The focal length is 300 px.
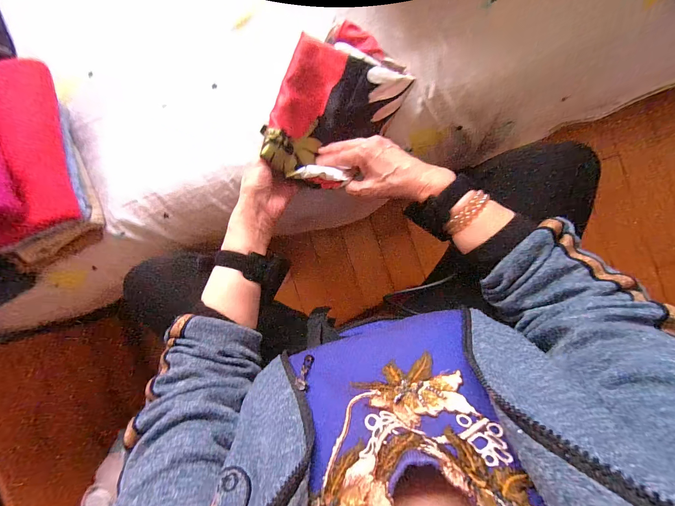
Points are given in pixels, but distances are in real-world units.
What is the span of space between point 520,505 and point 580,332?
15.5cm

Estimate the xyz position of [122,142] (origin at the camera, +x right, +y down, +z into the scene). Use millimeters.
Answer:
(-371, -191, 511)

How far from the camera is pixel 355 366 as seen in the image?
272 millimetres

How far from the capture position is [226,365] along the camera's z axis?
31.1cm

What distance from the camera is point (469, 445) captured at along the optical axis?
17.8 cm

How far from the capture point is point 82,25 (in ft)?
1.682

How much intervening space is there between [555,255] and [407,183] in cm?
17.0

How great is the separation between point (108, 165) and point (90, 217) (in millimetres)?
92

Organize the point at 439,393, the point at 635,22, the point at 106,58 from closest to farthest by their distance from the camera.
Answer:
the point at 439,393 < the point at 635,22 < the point at 106,58

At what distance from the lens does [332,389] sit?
0.247m

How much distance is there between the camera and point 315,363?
0.941 feet

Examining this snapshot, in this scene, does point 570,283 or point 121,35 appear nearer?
point 570,283

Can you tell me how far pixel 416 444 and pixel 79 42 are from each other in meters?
0.758

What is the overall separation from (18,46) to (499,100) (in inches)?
32.16

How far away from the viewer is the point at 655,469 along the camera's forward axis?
0.138m

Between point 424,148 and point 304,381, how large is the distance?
0.390 meters

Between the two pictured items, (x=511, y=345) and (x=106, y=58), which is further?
(x=106, y=58)

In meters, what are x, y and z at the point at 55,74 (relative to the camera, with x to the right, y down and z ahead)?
(-0.467, -0.296, 0.490)

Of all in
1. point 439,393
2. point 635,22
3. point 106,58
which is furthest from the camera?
point 106,58

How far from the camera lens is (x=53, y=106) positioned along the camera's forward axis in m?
0.450

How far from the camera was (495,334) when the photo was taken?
0.261 metres

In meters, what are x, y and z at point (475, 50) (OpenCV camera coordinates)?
(0.199, -0.291, 0.427)

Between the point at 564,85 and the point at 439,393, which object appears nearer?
the point at 439,393
